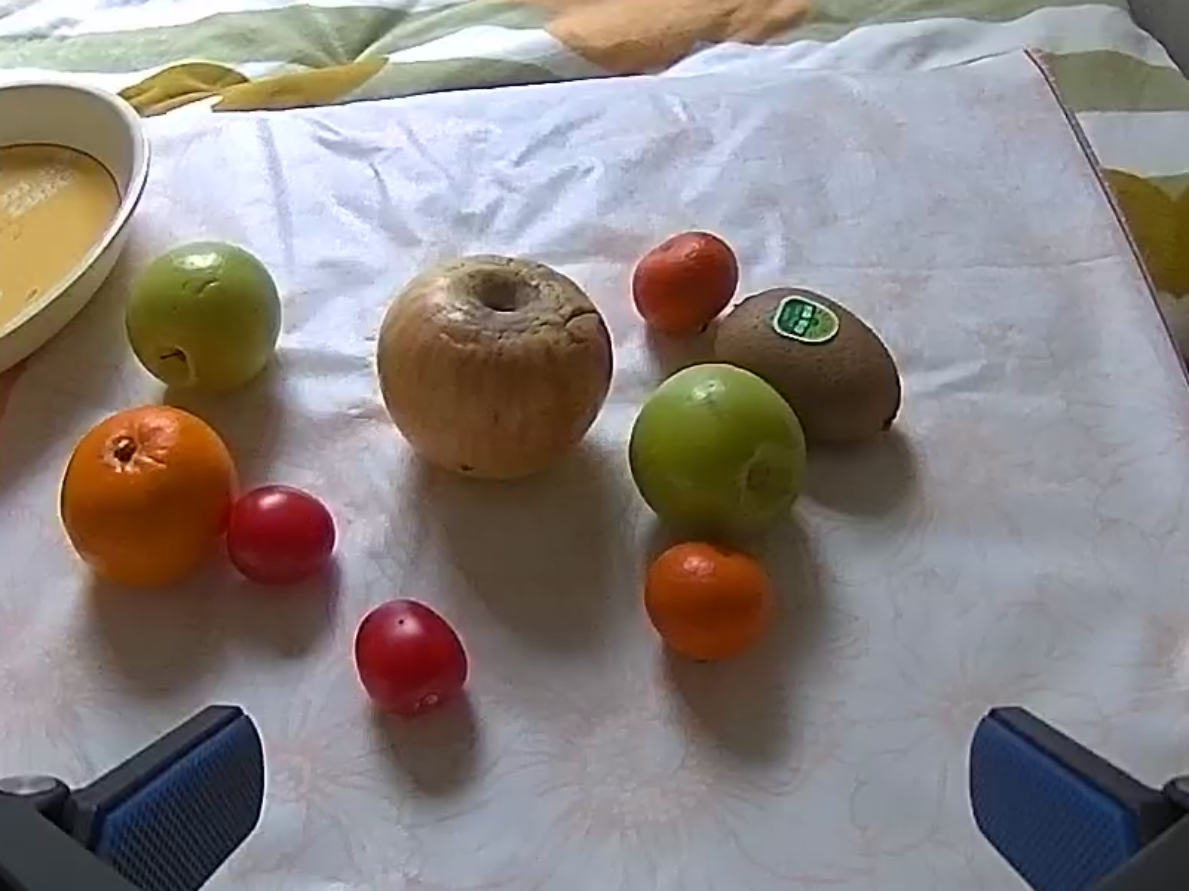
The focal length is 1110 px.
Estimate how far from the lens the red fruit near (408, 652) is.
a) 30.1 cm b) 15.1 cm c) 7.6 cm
a

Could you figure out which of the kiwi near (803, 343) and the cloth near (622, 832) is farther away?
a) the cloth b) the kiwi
b

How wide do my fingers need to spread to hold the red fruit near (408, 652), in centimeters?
3.0 cm

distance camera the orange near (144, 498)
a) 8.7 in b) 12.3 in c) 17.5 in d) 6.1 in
b

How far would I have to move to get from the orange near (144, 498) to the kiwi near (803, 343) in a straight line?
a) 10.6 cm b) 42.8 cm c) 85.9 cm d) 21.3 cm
d

